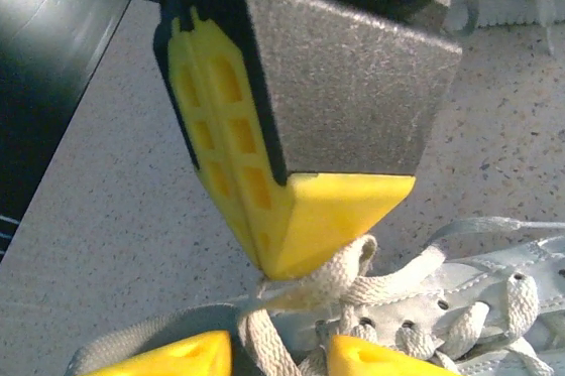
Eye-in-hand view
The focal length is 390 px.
Would a 0.04m advance of the TCP along its approach vector fall short of the shoe @ (503, 319)? Reply YES or NO.
NO
What lateral correction lines the TCP up with the shoe @ (503, 319) (m)? Roughly is fine. Use signs: + is right.
+0.07
